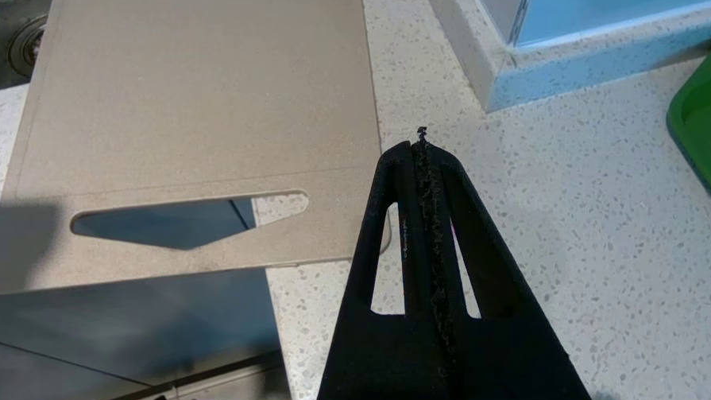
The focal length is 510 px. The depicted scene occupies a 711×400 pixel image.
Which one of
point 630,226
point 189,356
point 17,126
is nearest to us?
point 630,226

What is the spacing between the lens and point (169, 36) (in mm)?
392

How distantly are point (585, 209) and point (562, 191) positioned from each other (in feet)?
0.059

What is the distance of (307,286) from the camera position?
0.308 m

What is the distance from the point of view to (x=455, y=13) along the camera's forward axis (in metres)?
0.344

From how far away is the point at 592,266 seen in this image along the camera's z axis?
0.970 feet

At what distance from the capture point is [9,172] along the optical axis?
1.147ft

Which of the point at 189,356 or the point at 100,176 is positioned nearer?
the point at 100,176

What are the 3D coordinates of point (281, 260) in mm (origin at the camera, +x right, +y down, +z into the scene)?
(-45, 36, 311)

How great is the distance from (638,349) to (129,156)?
1.094ft

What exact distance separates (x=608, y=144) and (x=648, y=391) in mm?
152

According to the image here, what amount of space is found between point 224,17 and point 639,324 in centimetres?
35.5

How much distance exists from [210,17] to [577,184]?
29.7 centimetres

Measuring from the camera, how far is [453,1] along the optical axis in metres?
0.342

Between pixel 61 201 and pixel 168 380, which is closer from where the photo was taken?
pixel 61 201

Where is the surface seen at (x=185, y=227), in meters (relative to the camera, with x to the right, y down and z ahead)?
(-0.112, 0.017, 0.341)

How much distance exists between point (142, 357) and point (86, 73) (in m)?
0.567

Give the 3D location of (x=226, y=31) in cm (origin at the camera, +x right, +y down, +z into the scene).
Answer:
(-10.0, -13.0, 39.1)

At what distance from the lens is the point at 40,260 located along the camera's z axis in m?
0.321

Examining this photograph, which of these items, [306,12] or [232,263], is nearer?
[232,263]

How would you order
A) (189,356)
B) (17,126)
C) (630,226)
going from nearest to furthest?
(630,226) → (17,126) → (189,356)

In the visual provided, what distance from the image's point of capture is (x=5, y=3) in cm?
73.2

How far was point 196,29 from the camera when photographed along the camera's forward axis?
394 mm
